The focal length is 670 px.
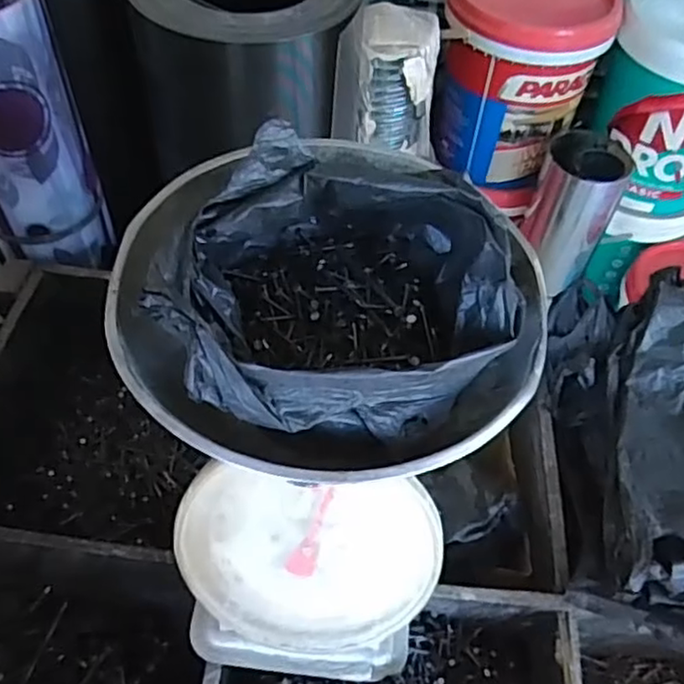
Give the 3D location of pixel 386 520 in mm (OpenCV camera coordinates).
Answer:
(31, 124, 468)

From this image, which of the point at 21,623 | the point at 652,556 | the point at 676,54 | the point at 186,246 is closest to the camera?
the point at 186,246

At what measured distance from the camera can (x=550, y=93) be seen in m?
1.280

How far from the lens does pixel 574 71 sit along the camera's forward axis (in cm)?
125.0

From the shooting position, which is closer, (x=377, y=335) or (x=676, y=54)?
(x=377, y=335)

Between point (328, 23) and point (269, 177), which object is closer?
point (269, 177)

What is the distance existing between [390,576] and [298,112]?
0.449 meters

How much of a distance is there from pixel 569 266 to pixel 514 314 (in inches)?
47.51

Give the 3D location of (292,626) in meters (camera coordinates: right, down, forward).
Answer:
(-0.038, 0.217, 0.511)

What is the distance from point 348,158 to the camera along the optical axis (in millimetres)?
453

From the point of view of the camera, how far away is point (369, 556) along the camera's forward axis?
0.491 meters

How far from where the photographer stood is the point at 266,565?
0.499 meters

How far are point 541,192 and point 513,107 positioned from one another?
0.177 metres

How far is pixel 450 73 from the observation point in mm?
1319

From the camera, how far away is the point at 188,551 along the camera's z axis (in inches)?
19.25

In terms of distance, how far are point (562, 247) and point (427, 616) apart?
1017mm

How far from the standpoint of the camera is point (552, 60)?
48.31 inches

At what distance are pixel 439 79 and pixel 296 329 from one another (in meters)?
1.117

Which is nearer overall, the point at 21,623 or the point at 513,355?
the point at 513,355

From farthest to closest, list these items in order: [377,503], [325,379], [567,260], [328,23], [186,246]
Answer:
[567,260] → [328,23] → [377,503] → [186,246] → [325,379]

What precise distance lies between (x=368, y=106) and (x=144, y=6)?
0.928 ft

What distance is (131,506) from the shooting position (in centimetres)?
66.3

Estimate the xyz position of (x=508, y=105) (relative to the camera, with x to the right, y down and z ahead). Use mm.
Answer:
(325, -463, 1309)
